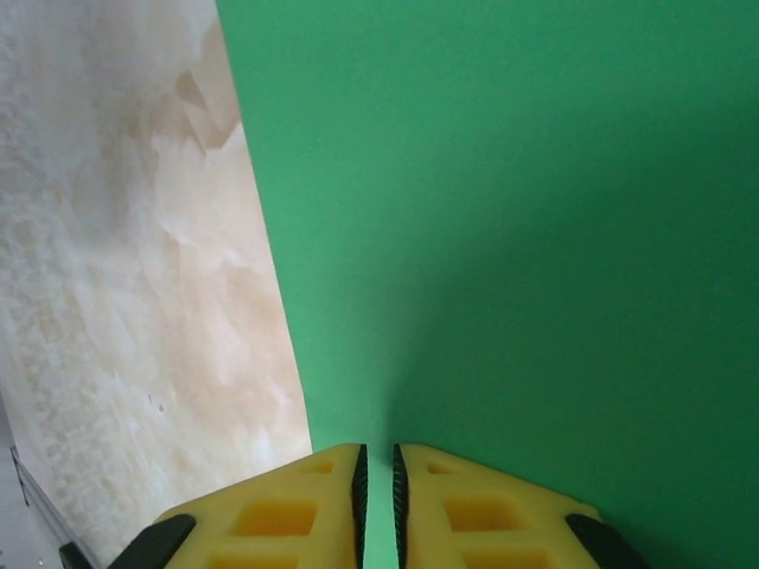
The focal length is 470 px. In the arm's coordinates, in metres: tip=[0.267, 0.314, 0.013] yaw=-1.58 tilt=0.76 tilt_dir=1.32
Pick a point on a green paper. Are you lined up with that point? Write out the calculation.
Green paper: pixel (510, 189)
Spot straight below the gripper: (392, 459)
Offset right in the image ≈ 0.021 m
Offset up in the image ≈ 0.055 m
Image right, in the arm's axes = (cos(yaw), sin(yaw)) = (cos(-1.58), sin(-1.58)) = (-0.009, -1.000)
Image up, in the arm's axes = (-sin(yaw), cos(yaw)) = (1.000, -0.009)
Move = offset right · image right + offset up · image up = 0.021 · (-0.009, -1.000) + 0.055 · (1.000, -0.009) = (0.055, -0.021) m
Goal = tip + move = (0.267, 0.314) + (0.055, -0.021) = (0.322, 0.293) m
Length of the move = √(0.055² + (-0.021)²) = 0.059 m
Lined up (within 0.02 m)? 0.059 ≥ 0.02, so no
